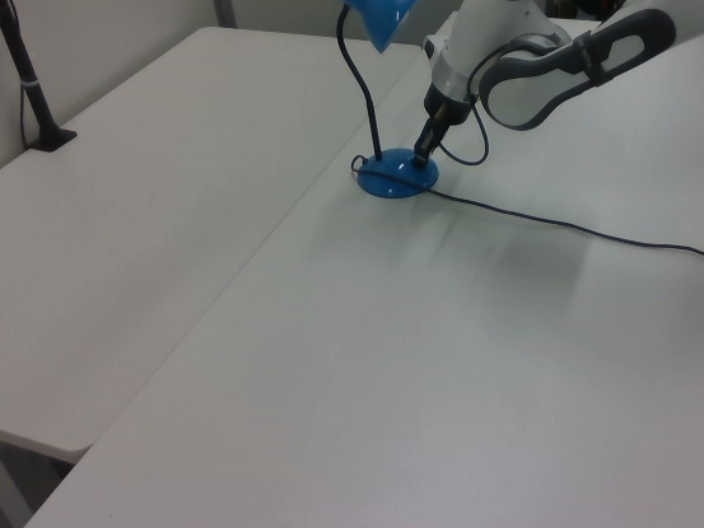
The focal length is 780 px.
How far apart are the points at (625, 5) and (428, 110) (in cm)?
35.5
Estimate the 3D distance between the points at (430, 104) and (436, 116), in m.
0.02
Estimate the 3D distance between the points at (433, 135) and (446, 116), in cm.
4.3
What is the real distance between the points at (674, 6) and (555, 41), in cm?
18.5
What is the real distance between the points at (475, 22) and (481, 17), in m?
0.01
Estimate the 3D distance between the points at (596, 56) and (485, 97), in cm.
15.5
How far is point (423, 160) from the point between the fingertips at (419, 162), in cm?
2.6
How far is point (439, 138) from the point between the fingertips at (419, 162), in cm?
8.8
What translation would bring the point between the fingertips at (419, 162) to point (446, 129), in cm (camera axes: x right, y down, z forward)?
4.1, -4.5, -8.9
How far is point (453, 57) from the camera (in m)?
1.10
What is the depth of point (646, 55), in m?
0.93
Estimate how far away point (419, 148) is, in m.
1.21
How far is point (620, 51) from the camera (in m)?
0.93
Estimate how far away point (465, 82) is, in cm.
111.6
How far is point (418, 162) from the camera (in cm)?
129.1
